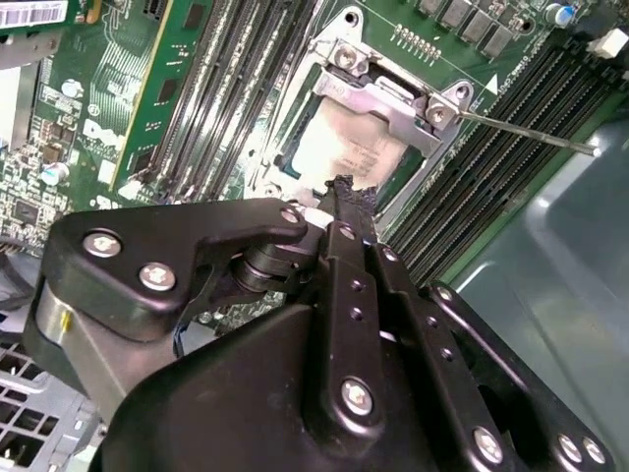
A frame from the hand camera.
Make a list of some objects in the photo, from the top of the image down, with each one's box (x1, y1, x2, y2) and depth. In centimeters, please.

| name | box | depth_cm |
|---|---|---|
| green motherboard | [0, 0, 627, 261] | 14.8 |
| green ram module | [111, 0, 211, 191] | 13.6 |
| white plastic connector | [588, 29, 629, 59] | 13.9 |

